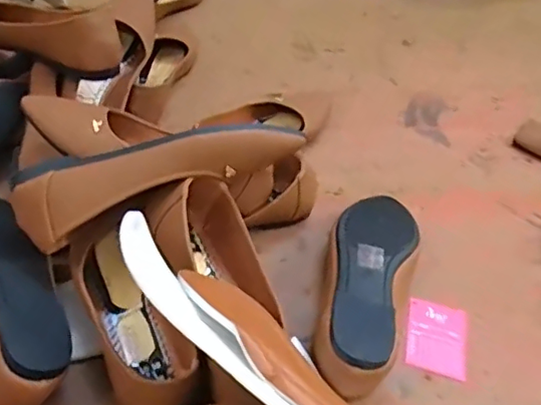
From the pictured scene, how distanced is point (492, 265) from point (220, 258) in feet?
0.978

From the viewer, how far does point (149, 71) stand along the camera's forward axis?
806mm

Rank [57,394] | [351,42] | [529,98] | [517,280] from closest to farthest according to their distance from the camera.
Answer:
[57,394] → [517,280] → [529,98] → [351,42]

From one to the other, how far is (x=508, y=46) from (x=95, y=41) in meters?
0.682

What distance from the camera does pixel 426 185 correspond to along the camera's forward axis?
71.3 cm

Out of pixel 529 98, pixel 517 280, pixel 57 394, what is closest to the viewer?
pixel 57 394

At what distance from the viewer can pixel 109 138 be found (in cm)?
52.1

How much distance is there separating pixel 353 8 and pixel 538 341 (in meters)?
0.663

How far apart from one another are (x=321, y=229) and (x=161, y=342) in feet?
0.710

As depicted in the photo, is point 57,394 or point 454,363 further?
point 454,363

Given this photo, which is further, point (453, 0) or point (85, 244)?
point (453, 0)

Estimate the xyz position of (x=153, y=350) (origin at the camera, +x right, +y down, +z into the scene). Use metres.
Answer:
(-0.099, 0.124, 0.490)

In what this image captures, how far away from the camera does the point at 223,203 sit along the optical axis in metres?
0.514

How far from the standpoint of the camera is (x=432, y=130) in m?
0.794

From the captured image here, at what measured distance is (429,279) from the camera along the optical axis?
1.989ft

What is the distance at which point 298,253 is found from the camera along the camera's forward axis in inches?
23.36

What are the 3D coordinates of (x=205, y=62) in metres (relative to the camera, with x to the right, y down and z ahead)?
(-0.096, -0.206, 0.839)

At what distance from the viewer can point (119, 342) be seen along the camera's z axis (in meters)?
0.489

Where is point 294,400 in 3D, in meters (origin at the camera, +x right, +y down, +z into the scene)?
(0.016, 0.132, 0.396)

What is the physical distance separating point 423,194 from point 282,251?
20.7 centimetres

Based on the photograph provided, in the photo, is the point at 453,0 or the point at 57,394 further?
the point at 453,0

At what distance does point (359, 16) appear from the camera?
995 mm

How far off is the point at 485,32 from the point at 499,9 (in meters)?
0.098
